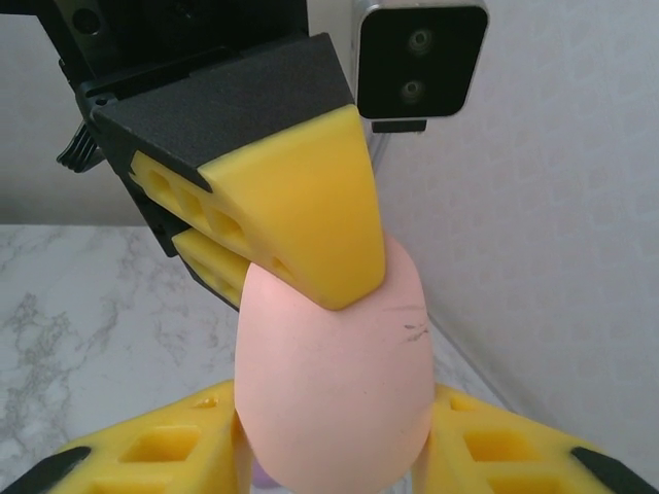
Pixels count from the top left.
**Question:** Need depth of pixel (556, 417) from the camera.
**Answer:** 57.0 centimetres

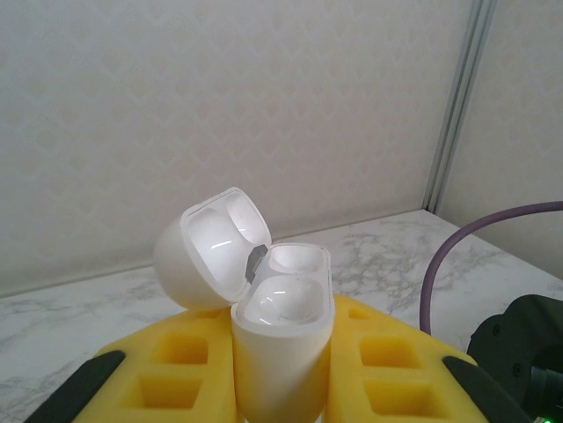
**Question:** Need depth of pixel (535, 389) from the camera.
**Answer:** 15.6 centimetres

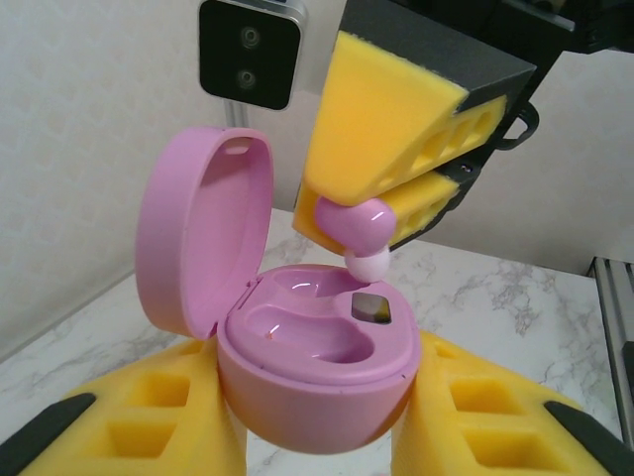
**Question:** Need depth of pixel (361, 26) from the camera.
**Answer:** 9.6 centimetres

